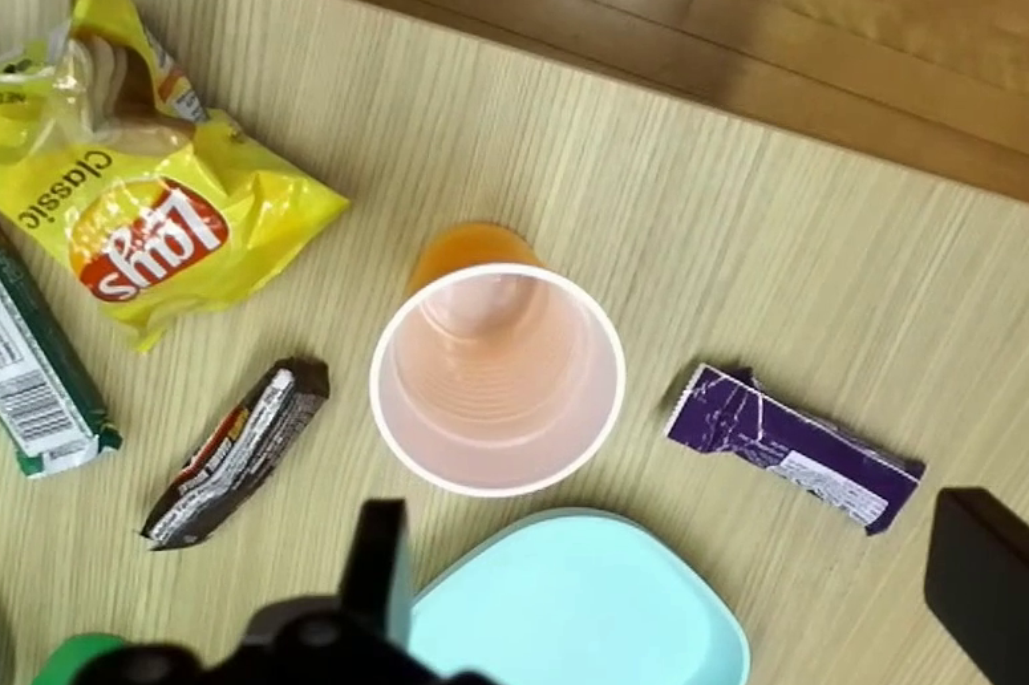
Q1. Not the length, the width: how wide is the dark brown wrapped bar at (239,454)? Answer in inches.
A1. 1.3 inches.

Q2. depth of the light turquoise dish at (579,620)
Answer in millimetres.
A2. 542 millimetres.

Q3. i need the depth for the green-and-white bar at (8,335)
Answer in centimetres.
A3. 42.2 centimetres.

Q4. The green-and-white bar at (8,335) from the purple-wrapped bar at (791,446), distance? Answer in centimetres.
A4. 36.4 centimetres.

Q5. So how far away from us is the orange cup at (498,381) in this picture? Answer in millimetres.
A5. 426 millimetres.

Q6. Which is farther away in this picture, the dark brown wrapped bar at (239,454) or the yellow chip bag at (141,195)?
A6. The dark brown wrapped bar.

